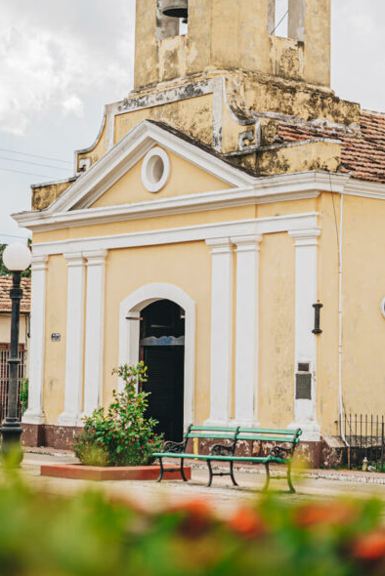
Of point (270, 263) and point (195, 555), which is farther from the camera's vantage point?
point (270, 263)

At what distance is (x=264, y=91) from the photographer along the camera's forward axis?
20779 millimetres

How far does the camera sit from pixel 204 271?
20.5 metres

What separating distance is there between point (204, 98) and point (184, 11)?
2263mm

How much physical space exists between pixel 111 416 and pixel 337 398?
380 cm

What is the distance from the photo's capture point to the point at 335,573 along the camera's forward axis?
226 centimetres

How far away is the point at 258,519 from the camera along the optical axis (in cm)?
267

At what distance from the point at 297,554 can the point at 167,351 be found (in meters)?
20.0

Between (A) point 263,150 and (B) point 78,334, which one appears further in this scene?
(B) point 78,334

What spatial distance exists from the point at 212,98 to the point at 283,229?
10.0 ft

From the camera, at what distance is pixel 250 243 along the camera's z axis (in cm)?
1949

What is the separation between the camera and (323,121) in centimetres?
2154

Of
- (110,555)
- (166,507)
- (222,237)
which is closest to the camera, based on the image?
(110,555)

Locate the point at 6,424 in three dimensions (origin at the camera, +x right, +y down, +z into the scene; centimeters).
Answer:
(-258, 189, 1682)

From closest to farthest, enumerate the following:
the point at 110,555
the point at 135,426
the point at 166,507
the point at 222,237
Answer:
the point at 110,555 → the point at 166,507 → the point at 135,426 → the point at 222,237

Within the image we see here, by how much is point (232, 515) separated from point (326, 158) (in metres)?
16.0

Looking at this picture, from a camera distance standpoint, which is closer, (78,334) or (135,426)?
(135,426)

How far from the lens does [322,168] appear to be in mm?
18380

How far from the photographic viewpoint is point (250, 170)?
63.8 feet

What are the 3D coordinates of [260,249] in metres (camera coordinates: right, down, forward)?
(1.10, -0.62, 19.41)

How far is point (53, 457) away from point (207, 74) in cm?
711

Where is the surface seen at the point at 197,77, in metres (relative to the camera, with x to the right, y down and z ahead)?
(0.09, -3.72, 21.00)

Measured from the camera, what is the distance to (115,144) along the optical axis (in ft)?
73.7
